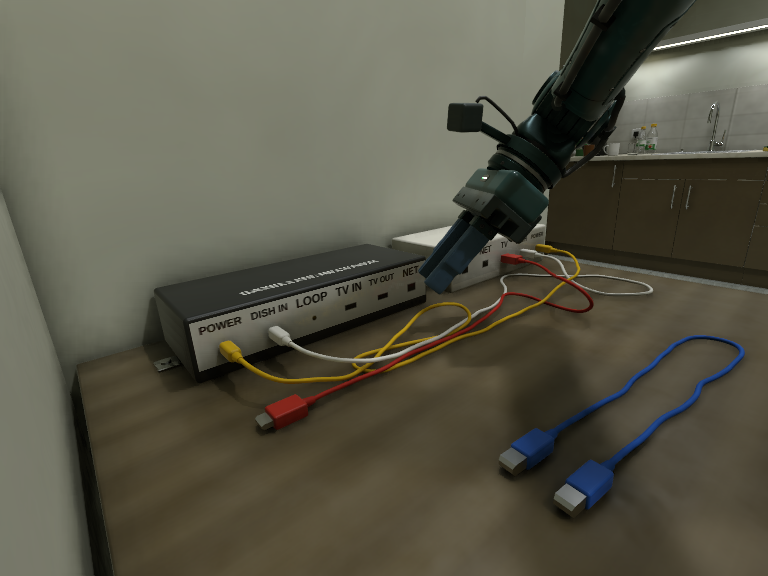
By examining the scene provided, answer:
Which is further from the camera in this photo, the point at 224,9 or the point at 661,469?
the point at 224,9

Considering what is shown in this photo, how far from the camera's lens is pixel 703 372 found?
0.349 meters

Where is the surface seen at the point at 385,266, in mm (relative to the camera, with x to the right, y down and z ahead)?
(2, -26, 484)

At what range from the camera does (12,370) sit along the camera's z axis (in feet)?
0.598

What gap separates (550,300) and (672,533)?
0.351m

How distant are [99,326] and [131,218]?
0.121 m

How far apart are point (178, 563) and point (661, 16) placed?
388mm

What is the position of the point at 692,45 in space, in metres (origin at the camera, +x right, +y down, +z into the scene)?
(2.422, -1.904, 3.130)

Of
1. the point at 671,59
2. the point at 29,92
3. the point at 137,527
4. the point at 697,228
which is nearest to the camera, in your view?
the point at 137,527

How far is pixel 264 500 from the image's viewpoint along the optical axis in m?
0.239

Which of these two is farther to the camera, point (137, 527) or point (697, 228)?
point (697, 228)

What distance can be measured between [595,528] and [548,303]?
1.100 ft

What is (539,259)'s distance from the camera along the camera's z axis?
2.332 ft

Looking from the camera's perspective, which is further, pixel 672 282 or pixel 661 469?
pixel 672 282

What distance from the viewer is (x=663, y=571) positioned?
0.189 m

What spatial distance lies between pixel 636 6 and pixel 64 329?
0.540m

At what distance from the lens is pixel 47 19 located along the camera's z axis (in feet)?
1.155

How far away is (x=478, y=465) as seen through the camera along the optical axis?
258mm

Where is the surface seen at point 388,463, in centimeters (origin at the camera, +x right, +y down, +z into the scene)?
(0.3, 11.6, 26.3)

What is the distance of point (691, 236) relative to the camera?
2937mm

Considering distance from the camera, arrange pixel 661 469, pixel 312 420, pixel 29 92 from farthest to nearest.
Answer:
pixel 29 92
pixel 312 420
pixel 661 469

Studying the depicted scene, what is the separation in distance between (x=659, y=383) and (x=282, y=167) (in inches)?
18.54

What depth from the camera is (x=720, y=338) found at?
400 millimetres
